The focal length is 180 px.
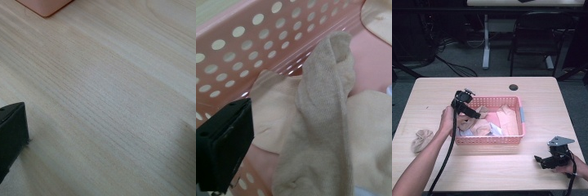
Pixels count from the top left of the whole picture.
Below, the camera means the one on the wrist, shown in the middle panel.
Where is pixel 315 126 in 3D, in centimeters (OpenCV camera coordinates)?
(1.6, 2.1, 13.2)

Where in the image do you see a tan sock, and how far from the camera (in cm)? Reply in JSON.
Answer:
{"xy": [321, 122], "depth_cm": 12.8}

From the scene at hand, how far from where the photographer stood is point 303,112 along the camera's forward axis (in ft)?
0.445

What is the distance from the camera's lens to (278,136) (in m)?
0.162

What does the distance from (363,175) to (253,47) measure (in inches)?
5.29

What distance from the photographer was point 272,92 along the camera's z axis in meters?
0.167

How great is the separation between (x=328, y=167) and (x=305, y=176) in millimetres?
21

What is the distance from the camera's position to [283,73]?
0.583ft

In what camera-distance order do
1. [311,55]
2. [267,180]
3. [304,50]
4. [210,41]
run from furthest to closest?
[304,50] → [267,180] → [311,55] → [210,41]

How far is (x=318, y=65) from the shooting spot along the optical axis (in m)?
0.125

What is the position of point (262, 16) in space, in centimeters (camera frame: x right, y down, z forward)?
(-2.0, -5.4, 11.9)

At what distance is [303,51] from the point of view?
0.183m

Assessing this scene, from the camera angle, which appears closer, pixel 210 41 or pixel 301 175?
pixel 210 41

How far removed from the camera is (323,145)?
0.435 feet

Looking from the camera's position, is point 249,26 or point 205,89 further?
point 205,89

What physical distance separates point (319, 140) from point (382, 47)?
12.2 cm

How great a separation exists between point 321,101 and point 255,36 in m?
0.066

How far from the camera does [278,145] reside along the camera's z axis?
0.528 feet
